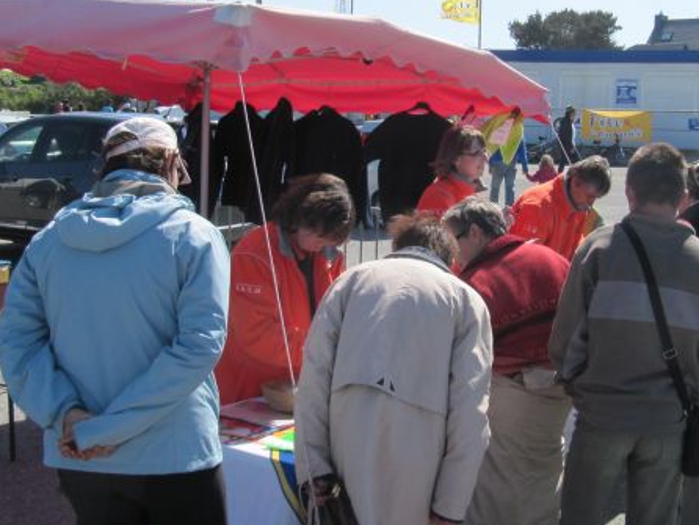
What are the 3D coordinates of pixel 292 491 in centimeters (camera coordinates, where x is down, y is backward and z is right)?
(72, -283, -17)

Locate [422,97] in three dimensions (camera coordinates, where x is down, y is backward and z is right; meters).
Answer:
(-1.25, -6.54, 0.55)

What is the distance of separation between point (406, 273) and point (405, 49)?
7.18ft

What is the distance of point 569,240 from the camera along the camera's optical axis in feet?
16.2

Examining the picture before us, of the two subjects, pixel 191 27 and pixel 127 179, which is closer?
pixel 127 179

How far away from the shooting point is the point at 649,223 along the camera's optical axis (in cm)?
276

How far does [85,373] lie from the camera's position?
2.42m

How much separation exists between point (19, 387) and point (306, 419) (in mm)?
790

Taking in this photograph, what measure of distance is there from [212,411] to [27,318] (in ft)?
1.83

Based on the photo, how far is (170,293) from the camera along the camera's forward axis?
2390mm

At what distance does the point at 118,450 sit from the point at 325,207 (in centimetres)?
123

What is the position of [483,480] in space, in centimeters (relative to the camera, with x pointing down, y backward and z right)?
(82, -330, 51)

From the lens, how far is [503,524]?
3.25m

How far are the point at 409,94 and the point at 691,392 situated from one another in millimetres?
4223

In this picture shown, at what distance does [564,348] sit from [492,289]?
429 mm

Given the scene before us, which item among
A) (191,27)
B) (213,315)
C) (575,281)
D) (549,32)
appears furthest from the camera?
(549,32)

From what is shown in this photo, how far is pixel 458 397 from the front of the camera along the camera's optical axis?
257 centimetres

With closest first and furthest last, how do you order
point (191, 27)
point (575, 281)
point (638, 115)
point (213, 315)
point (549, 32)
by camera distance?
point (213, 315) → point (575, 281) → point (191, 27) → point (638, 115) → point (549, 32)

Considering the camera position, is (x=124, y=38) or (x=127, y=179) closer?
(x=127, y=179)

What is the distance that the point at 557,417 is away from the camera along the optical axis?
129 inches

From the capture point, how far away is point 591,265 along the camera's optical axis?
9.17 feet

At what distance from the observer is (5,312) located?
249cm

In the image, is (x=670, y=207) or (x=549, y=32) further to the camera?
(x=549, y=32)
